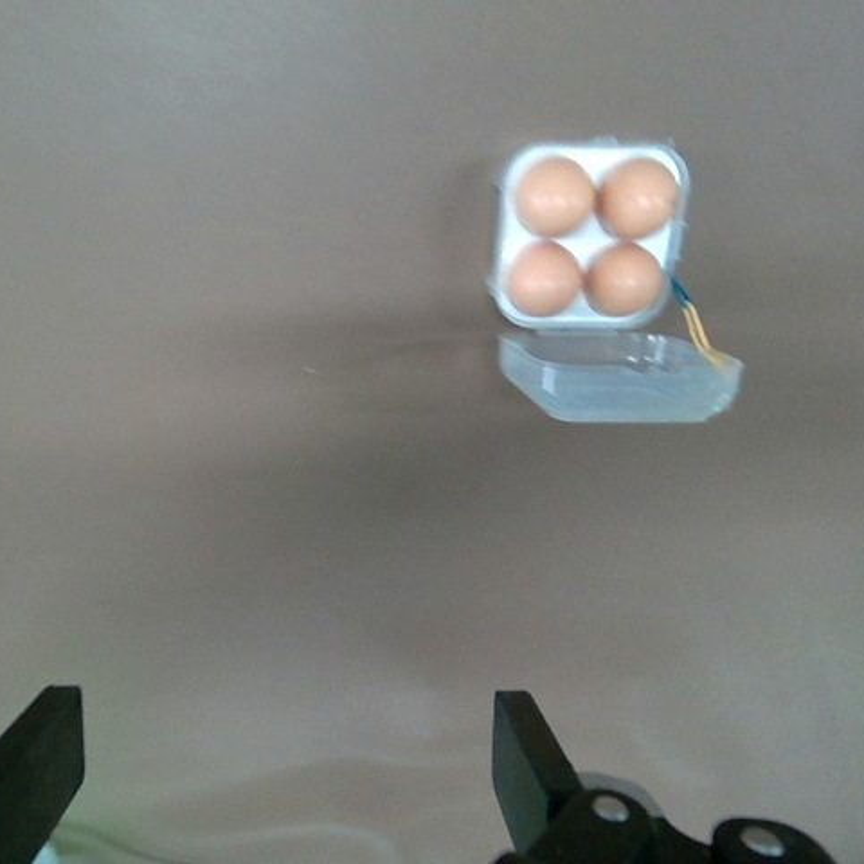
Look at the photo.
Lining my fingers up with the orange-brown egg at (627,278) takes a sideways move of 16.9 cm right.
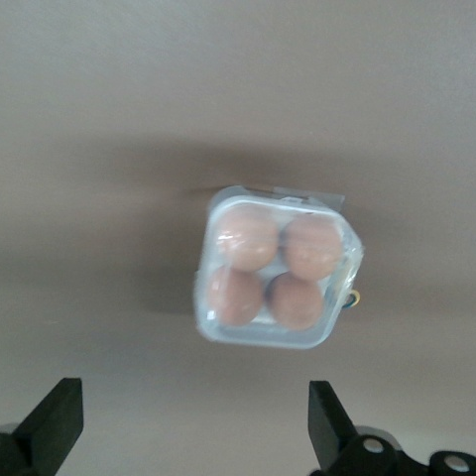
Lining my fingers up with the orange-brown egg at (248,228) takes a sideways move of 2.8 cm right.
